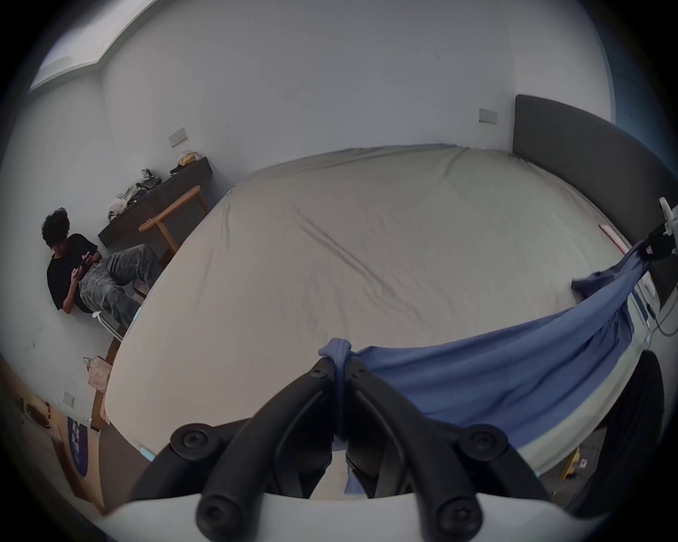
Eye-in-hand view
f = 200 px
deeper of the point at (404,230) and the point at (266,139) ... The point at (266,139)
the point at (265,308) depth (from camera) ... 35.3 centimeters
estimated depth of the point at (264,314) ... 34.5 centimeters
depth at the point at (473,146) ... 103.1 centimeters
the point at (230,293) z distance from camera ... 39.6 centimeters
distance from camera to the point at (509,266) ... 31.7 centimeters
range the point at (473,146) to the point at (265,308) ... 160.3 centimeters
